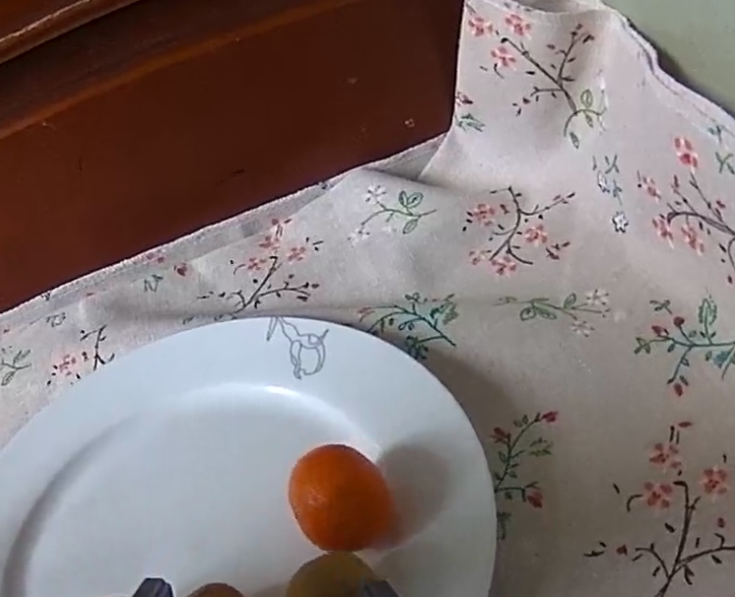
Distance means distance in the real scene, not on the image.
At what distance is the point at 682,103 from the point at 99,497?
247mm

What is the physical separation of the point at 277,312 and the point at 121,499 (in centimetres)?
10.8

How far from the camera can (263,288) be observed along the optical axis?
0.34 metres

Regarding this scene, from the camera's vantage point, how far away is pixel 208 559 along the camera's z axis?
0.739 feet

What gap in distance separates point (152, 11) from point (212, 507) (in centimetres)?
20.7

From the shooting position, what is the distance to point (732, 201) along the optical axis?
21.0 centimetres

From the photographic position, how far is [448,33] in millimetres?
333

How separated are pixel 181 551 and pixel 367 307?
0.13 metres

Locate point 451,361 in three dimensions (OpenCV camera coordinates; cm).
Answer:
(3.1, 2.3, 27.1)

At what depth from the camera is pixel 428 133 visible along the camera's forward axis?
0.36 metres

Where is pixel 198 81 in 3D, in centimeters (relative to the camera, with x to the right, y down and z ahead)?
(-7.3, -10.1, 31.8)

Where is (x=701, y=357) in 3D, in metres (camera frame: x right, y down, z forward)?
(0.120, 0.016, 0.243)

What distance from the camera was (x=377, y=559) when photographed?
8.20 inches

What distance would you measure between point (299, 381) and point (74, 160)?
0.513 ft

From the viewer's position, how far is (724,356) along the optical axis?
0.24 meters

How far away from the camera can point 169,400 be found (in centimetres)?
28.3

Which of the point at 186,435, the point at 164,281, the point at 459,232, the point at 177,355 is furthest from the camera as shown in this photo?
the point at 164,281

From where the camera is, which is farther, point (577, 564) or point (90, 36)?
point (90, 36)

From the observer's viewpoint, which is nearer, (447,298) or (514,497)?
(514,497)

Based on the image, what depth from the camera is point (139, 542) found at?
23.6cm

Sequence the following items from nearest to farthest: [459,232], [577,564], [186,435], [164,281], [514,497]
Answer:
1. [577,564]
2. [514,497]
3. [186,435]
4. [459,232]
5. [164,281]

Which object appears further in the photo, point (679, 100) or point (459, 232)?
point (459, 232)

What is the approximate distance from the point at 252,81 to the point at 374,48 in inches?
2.29
